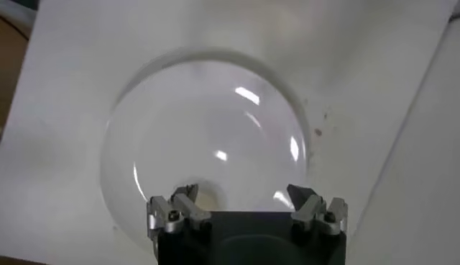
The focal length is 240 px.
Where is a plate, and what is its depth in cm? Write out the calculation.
Pixel: (205, 128)
Edges: (101, 172), (298, 116)
Span in the image = √((298 - 101)² + (172 - 116)²) = 205 px
Actual span ≈ 32.6 cm
Depth = focal length · actual span / span in the image = 240 · 32.6 / 205 = 38.2 cm
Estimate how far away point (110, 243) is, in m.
0.38
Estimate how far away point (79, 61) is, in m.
0.33
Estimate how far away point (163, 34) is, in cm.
34.6
